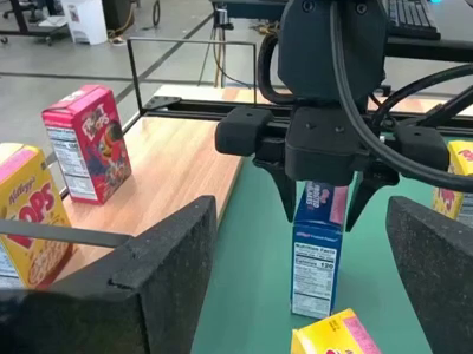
1. If the yellow cereal box @ (2, 189) were nudged toward the picture's centre line, which way would it travel, right or left?
right
2. On which side should I place a label so it sits over the red box @ (82, 122), right or left?
left
